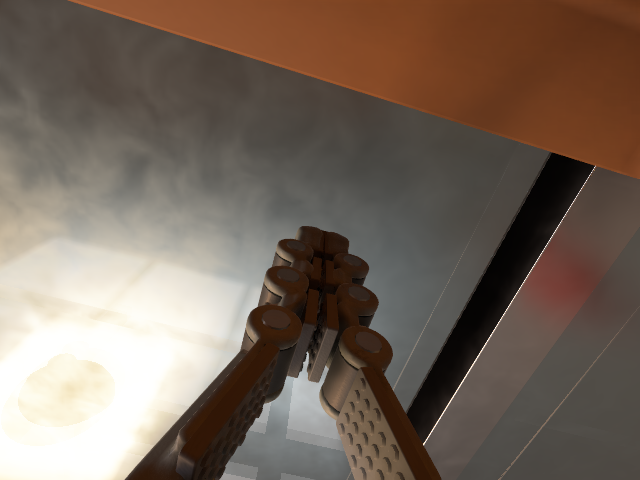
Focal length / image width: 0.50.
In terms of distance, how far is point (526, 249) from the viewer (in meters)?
0.403

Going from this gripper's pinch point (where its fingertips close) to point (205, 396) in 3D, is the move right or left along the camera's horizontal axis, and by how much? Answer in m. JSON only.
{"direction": "left", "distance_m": 0.023}

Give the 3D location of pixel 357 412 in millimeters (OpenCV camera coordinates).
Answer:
(9, 42, 81)

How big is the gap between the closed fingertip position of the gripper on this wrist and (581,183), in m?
0.346

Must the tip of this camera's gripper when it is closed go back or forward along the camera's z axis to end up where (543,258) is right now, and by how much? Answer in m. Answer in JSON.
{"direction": "forward", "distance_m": 0.231}

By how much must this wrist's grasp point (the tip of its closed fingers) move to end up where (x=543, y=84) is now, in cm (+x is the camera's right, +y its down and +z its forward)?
(8.0, -6.6, -3.1)

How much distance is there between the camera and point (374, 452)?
2.88 inches

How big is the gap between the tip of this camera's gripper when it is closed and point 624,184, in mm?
375

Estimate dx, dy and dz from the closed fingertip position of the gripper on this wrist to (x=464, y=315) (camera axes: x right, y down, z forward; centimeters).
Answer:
(21.5, 10.0, 34.6)

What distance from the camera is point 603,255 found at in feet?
1.233

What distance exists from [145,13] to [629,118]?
174mm

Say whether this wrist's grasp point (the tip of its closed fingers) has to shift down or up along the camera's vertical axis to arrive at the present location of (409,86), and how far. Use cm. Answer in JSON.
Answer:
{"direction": "up", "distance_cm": 6.7}

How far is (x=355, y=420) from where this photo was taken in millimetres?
83

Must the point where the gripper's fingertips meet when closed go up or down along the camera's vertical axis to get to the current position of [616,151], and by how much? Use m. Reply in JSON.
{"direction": "up", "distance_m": 0.045}

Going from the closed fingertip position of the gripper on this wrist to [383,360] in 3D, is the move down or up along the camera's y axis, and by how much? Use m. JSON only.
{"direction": "down", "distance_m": 0.020}

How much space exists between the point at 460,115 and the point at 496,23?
0.030 meters

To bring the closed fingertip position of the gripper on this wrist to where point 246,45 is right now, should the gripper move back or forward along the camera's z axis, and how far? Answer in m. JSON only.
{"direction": "back", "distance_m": 0.033}

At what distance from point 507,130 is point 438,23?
0.149ft

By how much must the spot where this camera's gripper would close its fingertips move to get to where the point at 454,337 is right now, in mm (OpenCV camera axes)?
(204, 135, 356)

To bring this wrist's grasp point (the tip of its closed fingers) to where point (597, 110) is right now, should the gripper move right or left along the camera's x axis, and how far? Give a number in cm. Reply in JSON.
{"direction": "right", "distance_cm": 10.1}
